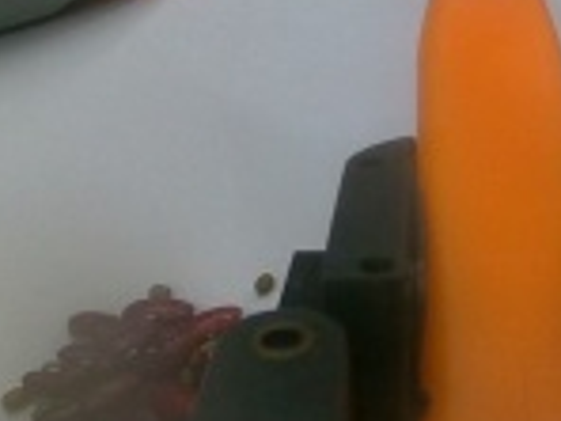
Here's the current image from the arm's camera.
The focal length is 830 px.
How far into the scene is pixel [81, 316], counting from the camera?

That's 20.4 cm.

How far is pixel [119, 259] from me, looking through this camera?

That's 21.5 cm.

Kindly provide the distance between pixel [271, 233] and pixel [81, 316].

Best guess: 4.8 cm.

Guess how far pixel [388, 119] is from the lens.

About 23.6 cm from the camera.

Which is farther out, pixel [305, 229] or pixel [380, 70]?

Pixel [380, 70] is deeper.

